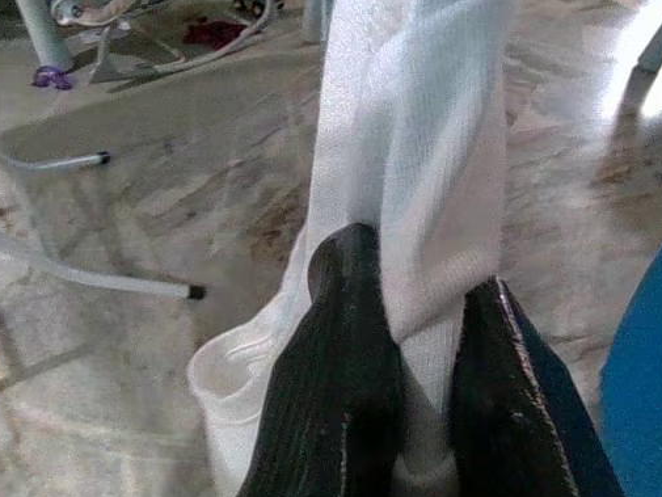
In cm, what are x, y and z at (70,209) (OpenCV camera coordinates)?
(-55.3, -8.4, 116.2)

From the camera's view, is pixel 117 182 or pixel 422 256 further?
pixel 117 182

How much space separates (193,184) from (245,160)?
0.140 m

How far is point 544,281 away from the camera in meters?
1.052

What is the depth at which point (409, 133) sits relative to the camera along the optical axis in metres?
0.062

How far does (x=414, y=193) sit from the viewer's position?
0.062m

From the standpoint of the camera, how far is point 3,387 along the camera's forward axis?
896 millimetres

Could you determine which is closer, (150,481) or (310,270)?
(310,270)

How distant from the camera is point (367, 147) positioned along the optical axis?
0.075m

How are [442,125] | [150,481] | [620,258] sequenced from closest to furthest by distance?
[442,125] < [150,481] < [620,258]

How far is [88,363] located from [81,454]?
153 mm

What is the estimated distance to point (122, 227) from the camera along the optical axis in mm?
1128

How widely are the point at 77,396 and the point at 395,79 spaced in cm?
95.5

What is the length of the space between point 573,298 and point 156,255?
827mm

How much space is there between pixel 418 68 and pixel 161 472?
869 millimetres

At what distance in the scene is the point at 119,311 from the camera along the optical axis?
0.992m

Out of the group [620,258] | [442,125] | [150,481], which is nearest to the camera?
[442,125]

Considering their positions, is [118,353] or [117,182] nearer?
[118,353]

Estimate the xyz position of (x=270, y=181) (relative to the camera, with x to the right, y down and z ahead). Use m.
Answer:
(-0.138, -0.154, 1.236)

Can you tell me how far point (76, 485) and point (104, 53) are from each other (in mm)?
1064

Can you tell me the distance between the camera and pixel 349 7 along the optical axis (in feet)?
0.336

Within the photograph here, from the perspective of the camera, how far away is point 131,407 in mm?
876

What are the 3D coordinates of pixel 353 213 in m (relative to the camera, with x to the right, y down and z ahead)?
(0.003, -0.005, 0.082)
